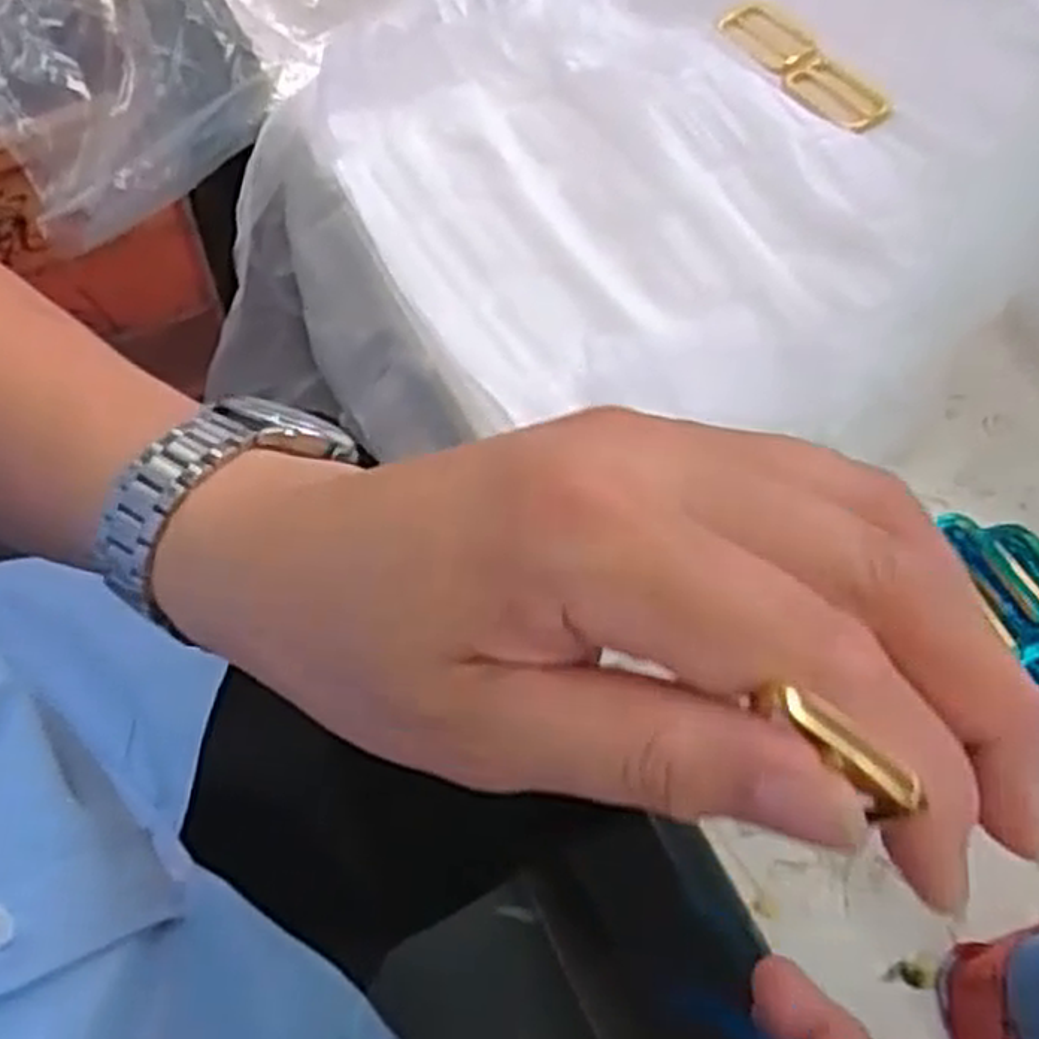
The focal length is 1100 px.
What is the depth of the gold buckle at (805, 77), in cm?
50.2
